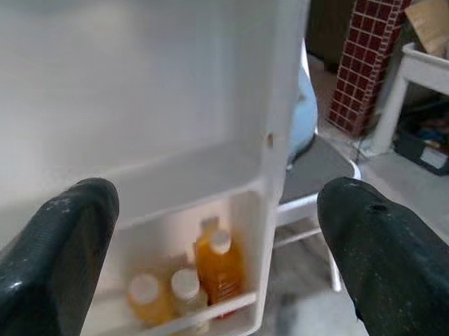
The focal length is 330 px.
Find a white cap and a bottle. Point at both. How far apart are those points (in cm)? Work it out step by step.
White cap: at (184, 280), depth ≈ 48.2 cm
Bottle: at (218, 258), depth ≈ 48.0 cm
Difference in the image plane ≈ 6.0 cm
Depth difference = 48.2 - 48.0 = 0.2 cm
Total distance = √(difference in the image plane² + depth difference²) = √(6.0² + 0.2²) = 6.0 cm
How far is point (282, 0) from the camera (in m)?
0.22
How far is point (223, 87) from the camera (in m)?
0.31
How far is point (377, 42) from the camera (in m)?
1.11
